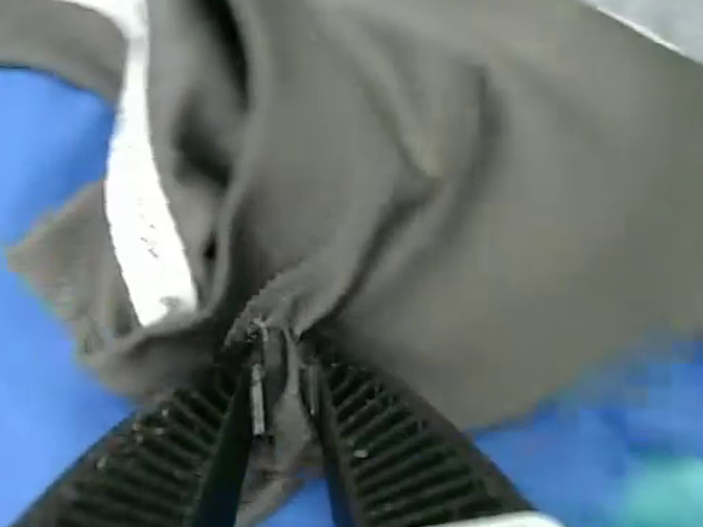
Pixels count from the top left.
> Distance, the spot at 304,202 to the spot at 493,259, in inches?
1.6
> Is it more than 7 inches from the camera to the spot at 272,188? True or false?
false
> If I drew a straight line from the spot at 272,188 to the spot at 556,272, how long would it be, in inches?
2.4
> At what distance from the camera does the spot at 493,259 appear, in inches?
5.4
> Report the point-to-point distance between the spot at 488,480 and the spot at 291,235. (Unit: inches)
2.6
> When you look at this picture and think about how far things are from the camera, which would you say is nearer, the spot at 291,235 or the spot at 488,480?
spot at 488,480
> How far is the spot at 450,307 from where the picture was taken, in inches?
5.4
